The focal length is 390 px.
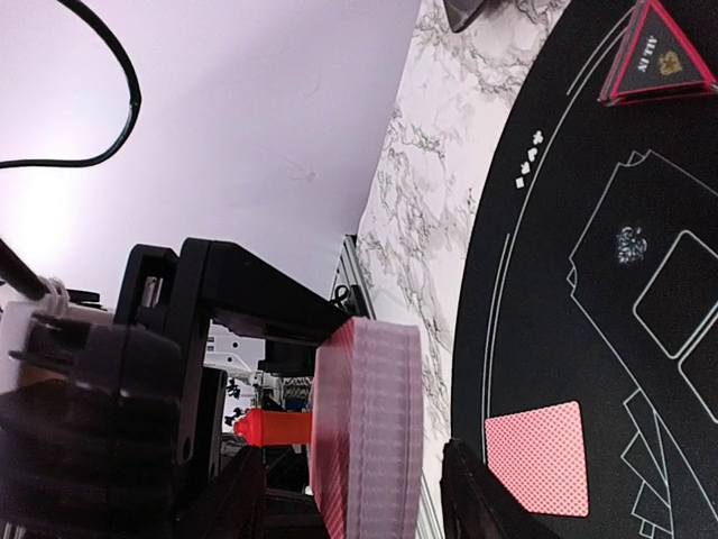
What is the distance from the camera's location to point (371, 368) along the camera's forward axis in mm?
89

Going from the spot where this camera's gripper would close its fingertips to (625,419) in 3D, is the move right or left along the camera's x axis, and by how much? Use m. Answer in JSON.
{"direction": "right", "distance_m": 0.126}

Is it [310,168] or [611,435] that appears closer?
[611,435]

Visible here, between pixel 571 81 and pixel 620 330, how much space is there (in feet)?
0.468

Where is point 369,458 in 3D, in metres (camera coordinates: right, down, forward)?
(0.005, 0.044, 0.082)

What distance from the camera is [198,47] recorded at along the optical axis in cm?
44.5

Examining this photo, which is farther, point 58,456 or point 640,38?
point 640,38

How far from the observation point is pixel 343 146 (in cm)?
57.6

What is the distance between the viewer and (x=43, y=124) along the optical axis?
0.467m

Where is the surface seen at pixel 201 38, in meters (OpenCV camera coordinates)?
(-0.202, -0.309, 0.438)

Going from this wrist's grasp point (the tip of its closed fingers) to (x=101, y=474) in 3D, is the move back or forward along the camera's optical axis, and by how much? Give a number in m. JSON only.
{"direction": "back", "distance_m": 0.065}

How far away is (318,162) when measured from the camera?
1.935ft

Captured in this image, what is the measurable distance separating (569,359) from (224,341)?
0.353m

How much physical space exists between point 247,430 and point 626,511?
78.3 cm

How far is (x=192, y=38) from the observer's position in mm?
435

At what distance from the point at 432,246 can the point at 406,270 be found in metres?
0.061

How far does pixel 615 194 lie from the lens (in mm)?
158

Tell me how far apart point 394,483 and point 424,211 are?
0.323m

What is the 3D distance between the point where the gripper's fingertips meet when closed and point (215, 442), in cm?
7.6

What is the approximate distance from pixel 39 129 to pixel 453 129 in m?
0.635

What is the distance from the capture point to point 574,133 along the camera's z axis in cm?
18.5

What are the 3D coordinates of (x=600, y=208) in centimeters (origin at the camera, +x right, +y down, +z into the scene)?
(12.8, -3.0, 16.7)

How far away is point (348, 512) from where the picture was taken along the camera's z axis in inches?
3.03

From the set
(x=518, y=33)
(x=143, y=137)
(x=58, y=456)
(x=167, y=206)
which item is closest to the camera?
(x=58, y=456)

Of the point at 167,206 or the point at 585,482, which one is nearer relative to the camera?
the point at 585,482

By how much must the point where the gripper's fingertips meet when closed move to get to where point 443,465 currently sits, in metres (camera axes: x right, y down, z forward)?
(0.024, 0.002, 0.000)

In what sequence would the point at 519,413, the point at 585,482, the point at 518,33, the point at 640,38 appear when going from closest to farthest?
the point at 640,38 → the point at 585,482 → the point at 519,413 → the point at 518,33
